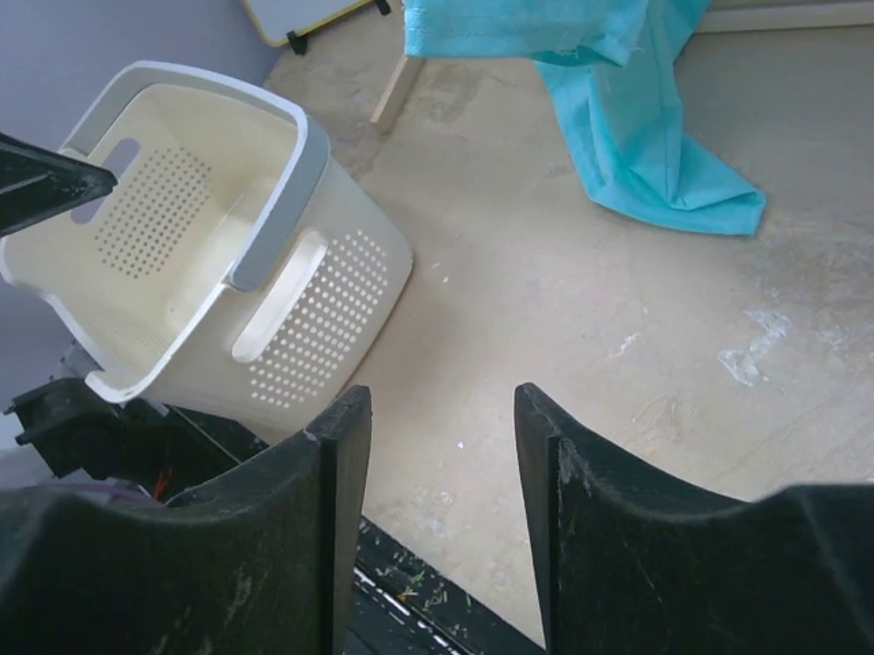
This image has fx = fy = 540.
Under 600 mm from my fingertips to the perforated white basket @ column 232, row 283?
Yep
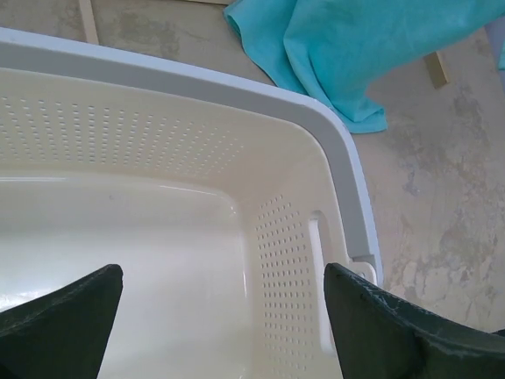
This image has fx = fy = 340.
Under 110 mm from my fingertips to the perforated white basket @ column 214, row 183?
Nope
